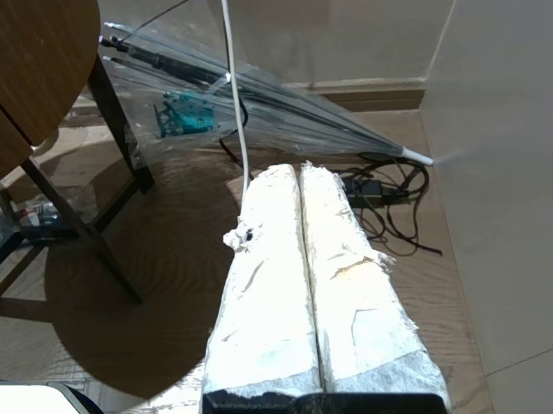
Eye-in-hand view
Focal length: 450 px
The camera is separated from point (422, 7) by 70.4 centimeters.
The direct distance between point (161, 81) and point (422, 7) works out to 42.9 centimeters.
Checking point (161, 81) against point (74, 409), the one with less depth is point (74, 409).
The range from the camera to point (45, 297) is 72.4 centimeters.
Of the two, point (117, 59) and point (78, 119), the farther is point (78, 119).
The camera is separated from point (459, 15) by 68.3 centimeters.
